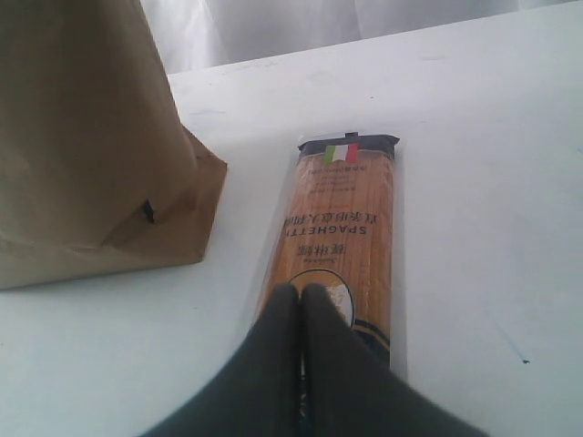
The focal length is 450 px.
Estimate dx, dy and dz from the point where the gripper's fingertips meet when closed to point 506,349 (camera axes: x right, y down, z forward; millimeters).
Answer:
(122, 53, 135)

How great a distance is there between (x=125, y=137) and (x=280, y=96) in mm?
311

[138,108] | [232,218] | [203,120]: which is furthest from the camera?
[203,120]

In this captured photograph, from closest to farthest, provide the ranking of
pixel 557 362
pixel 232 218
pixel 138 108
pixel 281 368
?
1. pixel 281 368
2. pixel 557 362
3. pixel 138 108
4. pixel 232 218

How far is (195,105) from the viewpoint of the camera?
625mm

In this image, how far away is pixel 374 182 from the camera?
1.198ft

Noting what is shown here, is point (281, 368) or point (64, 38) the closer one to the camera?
point (281, 368)

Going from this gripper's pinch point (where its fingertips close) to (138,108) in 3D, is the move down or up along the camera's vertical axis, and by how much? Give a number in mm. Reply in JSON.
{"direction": "up", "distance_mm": 91}

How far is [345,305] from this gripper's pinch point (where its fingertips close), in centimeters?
16.3

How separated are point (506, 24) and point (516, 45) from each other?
7.7cm

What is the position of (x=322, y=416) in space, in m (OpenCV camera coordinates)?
(0.005, 0.037, 0.076)

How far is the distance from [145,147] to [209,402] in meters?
0.274

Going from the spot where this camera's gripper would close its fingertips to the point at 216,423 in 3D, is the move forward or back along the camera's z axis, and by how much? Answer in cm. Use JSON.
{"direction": "back", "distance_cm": 6.3}

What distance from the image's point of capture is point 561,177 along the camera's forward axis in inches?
13.90

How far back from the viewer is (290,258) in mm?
318

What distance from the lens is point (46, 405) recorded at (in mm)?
294

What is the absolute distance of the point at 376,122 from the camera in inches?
18.93

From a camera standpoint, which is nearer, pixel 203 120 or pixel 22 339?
pixel 22 339

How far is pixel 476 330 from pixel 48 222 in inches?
11.47

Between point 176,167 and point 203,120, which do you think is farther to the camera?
point 203,120

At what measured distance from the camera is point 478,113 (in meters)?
0.449

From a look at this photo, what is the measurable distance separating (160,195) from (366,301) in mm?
171

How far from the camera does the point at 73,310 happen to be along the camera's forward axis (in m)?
0.358

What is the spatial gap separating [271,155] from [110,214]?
19.6 centimetres

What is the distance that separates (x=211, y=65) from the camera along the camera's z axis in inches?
32.79

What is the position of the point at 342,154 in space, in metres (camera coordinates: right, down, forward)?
(0.047, -0.040, 0.406)

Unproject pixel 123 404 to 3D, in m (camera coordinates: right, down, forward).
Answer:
(-0.104, 0.129, 0.282)
